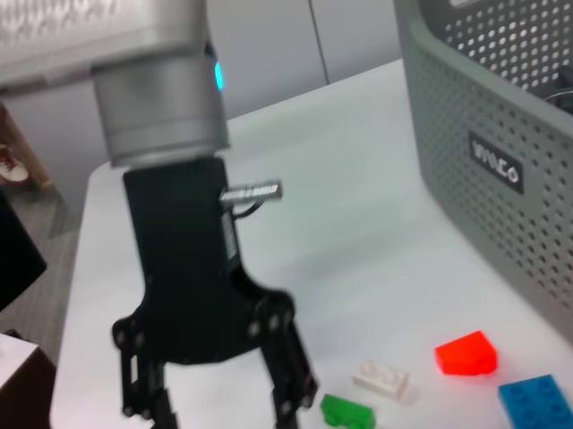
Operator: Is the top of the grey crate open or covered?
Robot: Open
Operator: how far is it the green block @ (348, 412) to the surface at (26, 154)
Use meters. Answer in a sentence.
Robot: distance from the green block @ (348, 412) to the surface at (26, 154) is roughly 2.328 meters
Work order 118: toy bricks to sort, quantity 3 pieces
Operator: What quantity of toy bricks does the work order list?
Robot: 3 pieces
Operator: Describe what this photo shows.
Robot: A robot gripper with dark fingers reaches over a white tabletop from the left. A few small colourful toy bricks lie near the bottom edge. A perforated plastic container stands at the upper right.
Operator: Camera-to-surface at (421, 70) range? Use meters. Answer in a sentence.
Robot: From where the picture was taken, the surface at (421, 70) is about 0.372 meters away.
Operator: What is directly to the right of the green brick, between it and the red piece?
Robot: A white brick
